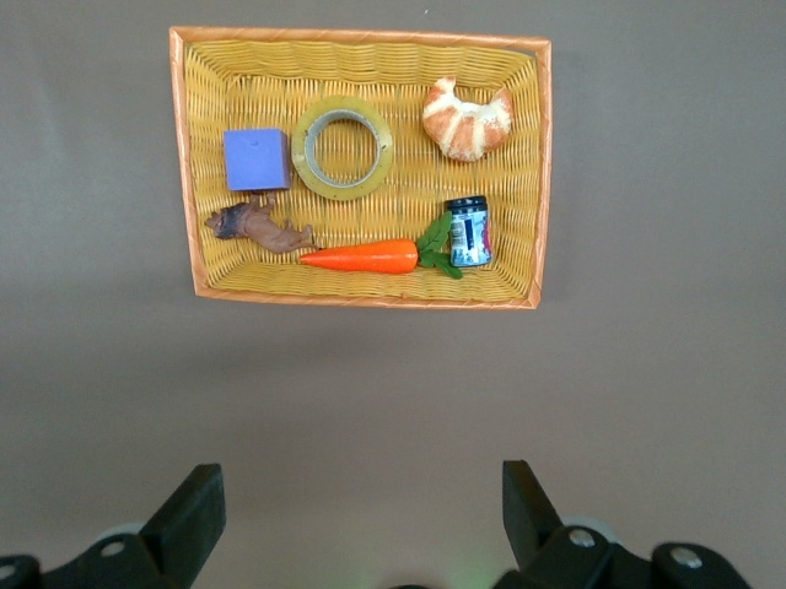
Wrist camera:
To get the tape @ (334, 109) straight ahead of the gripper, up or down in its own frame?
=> In the gripper frame, the vertical direction toward the tape @ (334, 109) is up.
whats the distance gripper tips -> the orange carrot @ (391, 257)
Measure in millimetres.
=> I estimate 408mm.
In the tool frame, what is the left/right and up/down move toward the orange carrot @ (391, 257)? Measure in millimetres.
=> In the gripper's frame, pointing the fingers straight at the orange carrot @ (391, 257) calls for a shift of 9mm to the right and 60mm up.
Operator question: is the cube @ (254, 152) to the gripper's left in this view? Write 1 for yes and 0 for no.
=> 1
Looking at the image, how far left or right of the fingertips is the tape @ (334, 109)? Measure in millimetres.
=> 51mm to the left to line up with the tape @ (334, 109).
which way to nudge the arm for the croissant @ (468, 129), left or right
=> From what I can see, right.
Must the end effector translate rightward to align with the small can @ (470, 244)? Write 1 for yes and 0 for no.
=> 1
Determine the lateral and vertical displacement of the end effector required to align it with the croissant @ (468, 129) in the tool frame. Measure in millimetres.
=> To line the gripper up with the croissant @ (468, 129) in its own frame, it should move 93mm to the right and 199mm up.
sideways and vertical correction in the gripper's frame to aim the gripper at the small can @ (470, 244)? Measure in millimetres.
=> In gripper coordinates, pointing the fingers straight at the small can @ (470, 244) calls for a shift of 100mm to the right and 74mm up.
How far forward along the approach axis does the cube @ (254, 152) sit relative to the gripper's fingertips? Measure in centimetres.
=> 36.5cm forward.
